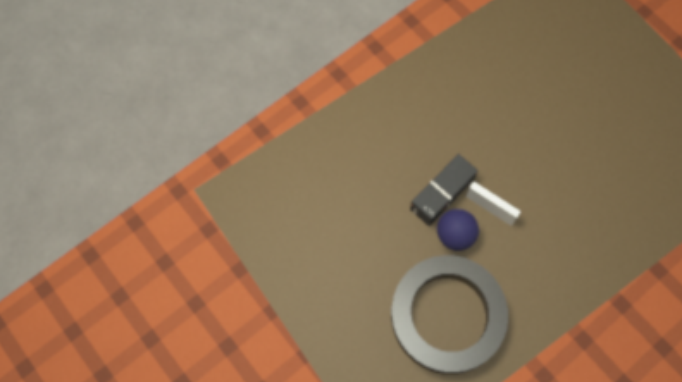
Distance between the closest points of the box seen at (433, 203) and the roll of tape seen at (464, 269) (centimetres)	3.7
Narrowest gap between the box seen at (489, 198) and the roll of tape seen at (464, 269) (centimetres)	6.1
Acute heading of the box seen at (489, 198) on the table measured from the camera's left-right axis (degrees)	36
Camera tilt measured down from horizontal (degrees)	71
